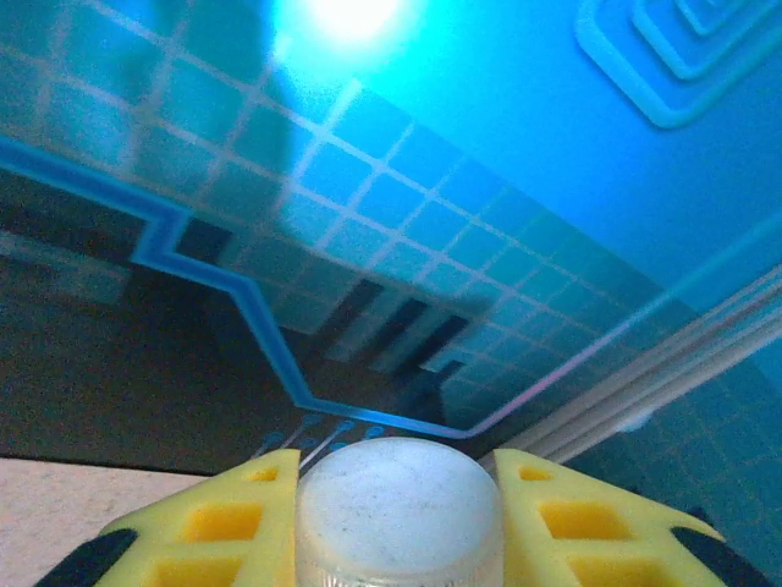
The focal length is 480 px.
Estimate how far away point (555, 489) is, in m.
0.073
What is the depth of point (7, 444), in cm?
37.2
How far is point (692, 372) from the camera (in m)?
0.439
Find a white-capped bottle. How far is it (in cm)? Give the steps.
Pixel: (397, 520)
Edge pixels: (298, 512), (501, 512)
Apparent size = 501 - 298 = 203 px
Actual size ~ 2.8 cm
Distance = focal length * actual size / apparent size = 480 * 2.8 / 203 = 6.6 cm
